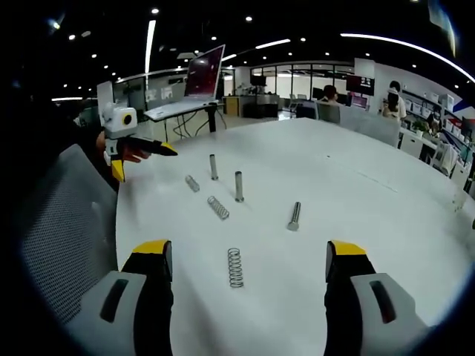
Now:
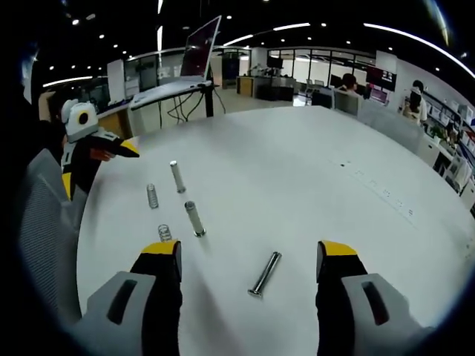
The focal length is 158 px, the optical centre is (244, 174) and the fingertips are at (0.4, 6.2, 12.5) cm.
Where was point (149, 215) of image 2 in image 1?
[193, 197]
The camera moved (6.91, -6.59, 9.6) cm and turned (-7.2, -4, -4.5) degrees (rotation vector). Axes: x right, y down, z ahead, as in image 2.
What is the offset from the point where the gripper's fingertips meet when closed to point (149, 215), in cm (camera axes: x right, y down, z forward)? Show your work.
In image 1: (193, 197)
Lens distortion: too large to triangulate
Depth by eye ~ 20.9 cm
Right of the camera ~ -14.8 cm
Down from the camera ~ 6.4 cm
Offset = (right, down, depth) - fingertips = (-14.8, 6.4, 20.9) - (0.4, 6.2, 12.5) = (-15.2, 0.2, 8.4) cm
Between the fingers? no
